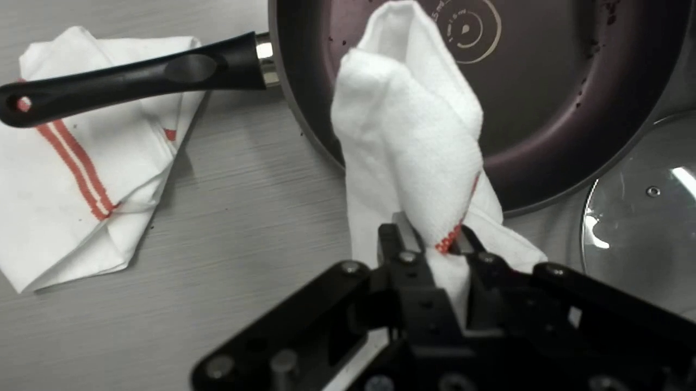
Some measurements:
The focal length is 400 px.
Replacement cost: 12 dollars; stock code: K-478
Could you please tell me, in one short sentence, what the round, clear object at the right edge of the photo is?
It appears to be a glass lid.
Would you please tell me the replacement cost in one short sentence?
The replacement cost is 12 dollars.
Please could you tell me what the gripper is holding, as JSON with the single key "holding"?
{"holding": "white cloth with red markings"}
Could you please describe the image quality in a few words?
Slightly soft and grainy, muted colours
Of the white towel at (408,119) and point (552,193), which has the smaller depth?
The white towel at (408,119).
